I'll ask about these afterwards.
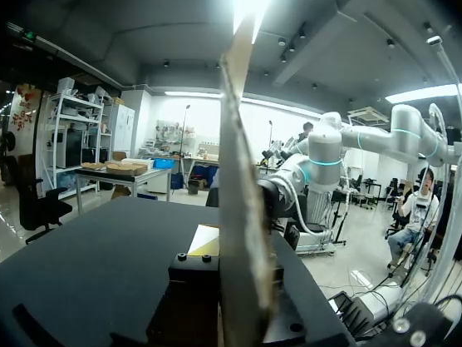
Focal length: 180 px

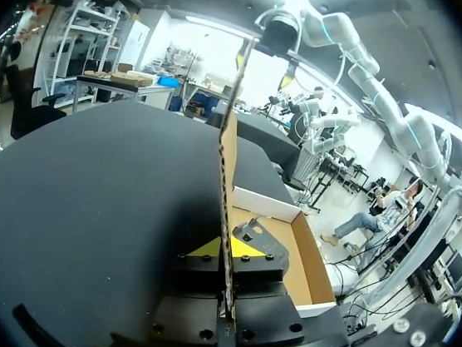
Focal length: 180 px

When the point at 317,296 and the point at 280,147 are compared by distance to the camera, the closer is the point at 317,296.
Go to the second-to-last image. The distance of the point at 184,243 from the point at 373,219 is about 4.34 metres.
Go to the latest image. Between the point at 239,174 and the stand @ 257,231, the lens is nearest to the stand @ 257,231.
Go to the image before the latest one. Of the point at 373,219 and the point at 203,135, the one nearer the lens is the point at 373,219.
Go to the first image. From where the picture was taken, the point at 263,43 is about 2.76 metres away.
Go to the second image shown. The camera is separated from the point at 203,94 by 3.95 metres.
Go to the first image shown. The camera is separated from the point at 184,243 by 0.43 metres.
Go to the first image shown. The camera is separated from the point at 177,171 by 4.44 metres.
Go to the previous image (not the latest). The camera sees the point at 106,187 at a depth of 3.09 metres.
